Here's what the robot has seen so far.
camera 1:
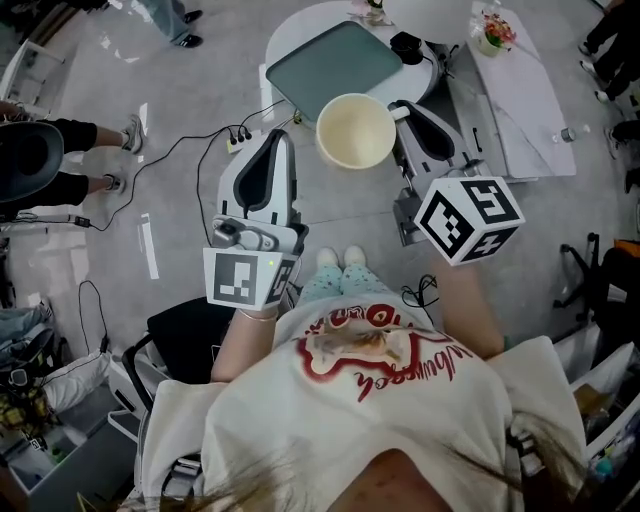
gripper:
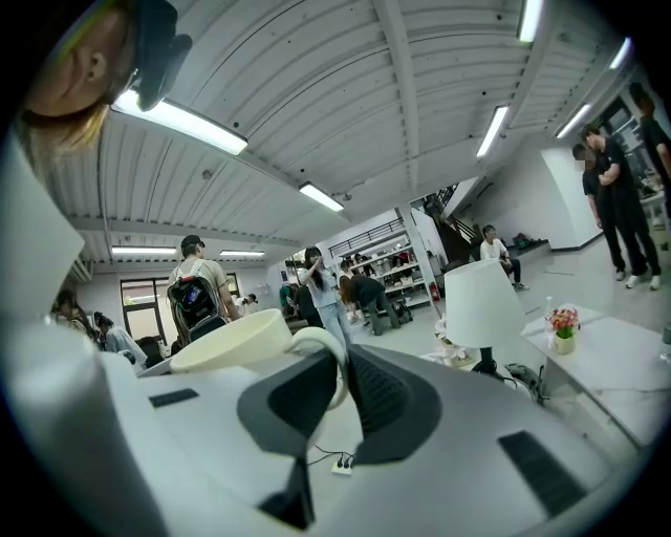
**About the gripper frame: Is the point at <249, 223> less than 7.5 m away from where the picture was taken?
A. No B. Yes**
B.

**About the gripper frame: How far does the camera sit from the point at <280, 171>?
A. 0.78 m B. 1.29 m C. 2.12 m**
C.

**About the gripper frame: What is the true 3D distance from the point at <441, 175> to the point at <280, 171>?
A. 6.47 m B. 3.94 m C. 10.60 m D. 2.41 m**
B.

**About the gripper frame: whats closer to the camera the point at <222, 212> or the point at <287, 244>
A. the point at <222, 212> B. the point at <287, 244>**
A.

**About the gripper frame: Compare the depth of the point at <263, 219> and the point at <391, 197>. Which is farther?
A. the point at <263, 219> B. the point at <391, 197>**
B.

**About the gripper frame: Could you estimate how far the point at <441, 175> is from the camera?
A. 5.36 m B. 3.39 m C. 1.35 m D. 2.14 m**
B.

